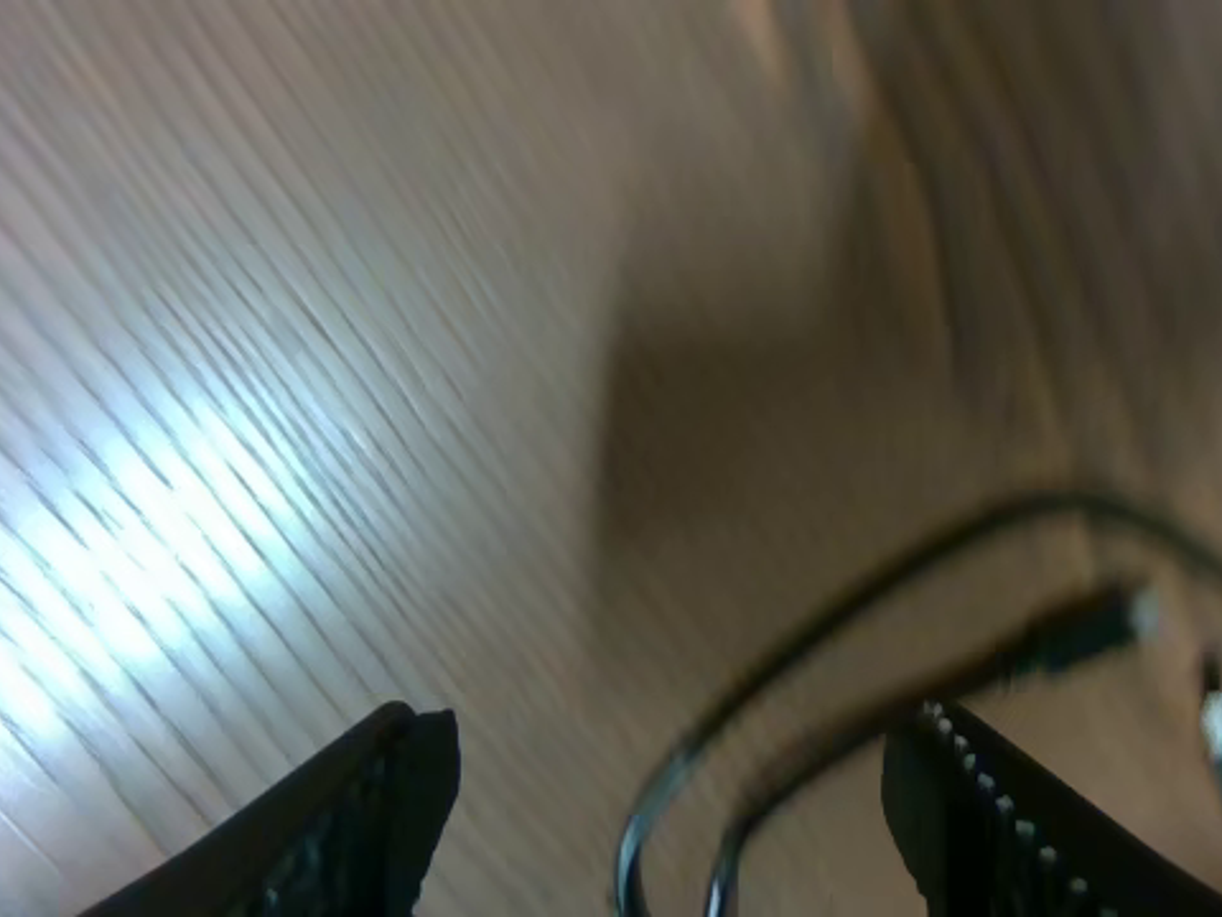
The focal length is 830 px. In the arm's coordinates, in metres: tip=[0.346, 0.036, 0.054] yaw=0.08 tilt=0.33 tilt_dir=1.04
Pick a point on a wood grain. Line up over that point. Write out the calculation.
Wood grain: at (446, 334)
Spot straight below the gripper: (605, 569)
Error right in the picture ~ -0.028 m
Error up in the picture ~ 0.044 m
Picture right, in the arm's axes = (cos(yaw), sin(yaw)) = (cos(0.08), sin(0.08)) = (0.997, 0.080)
Picture up, in the arm's axes = (-sin(yaw), cos(yaw)) = (-0.080, 0.997)
Move = error right * picture right + error up * picture up = -0.028 * (0.997, 0.080) + 0.044 * (-0.080, 0.997) = (-0.031, 0.042) m
New position = tip + move = (0.346, 0.036) + (-0.031, 0.042) = (0.315, 0.078) m
Length of the move = sqrt((-0.031)**2 + 0.042**2) = 0.052 m
Lined up before moving (within 0.02 m)? 0.052 >= 0.02, so no
